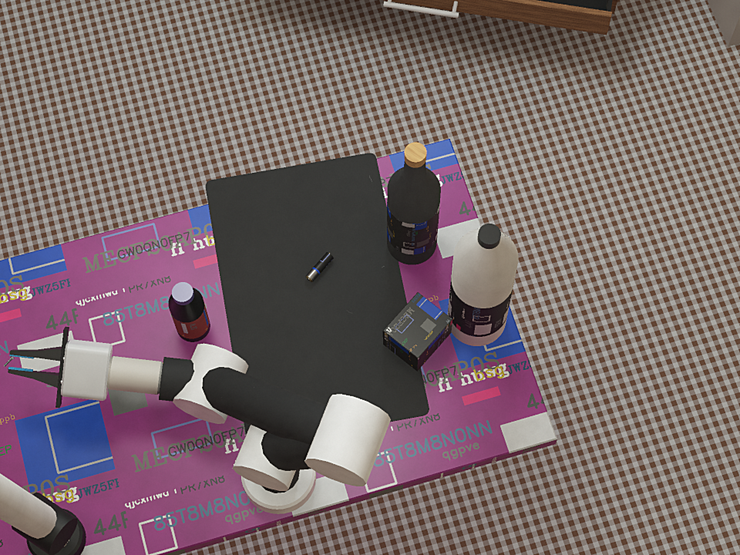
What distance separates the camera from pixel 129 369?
218.6 centimetres

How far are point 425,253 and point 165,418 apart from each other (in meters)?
0.455

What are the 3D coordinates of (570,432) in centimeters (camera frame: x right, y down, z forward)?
(38.8, 30.0, 303.0)

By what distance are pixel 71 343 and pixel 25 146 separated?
3.915 feet

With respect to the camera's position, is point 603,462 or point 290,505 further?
point 603,462

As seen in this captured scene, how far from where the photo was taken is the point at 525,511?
9.747ft

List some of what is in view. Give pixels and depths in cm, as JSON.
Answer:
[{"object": "battery", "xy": [319, 267], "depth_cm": 235.0}]

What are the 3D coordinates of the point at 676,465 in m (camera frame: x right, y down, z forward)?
(0.589, 0.362, 3.002)

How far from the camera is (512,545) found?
2.946 metres

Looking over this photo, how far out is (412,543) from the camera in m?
2.949

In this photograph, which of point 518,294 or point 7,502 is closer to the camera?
point 7,502

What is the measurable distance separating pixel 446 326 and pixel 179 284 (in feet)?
1.281

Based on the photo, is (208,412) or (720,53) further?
(720,53)

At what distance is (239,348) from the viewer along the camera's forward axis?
2.316 metres

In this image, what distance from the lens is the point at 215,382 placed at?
215.1cm

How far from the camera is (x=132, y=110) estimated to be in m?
3.306

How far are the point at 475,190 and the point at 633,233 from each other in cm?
33.5

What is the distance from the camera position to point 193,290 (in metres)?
2.230
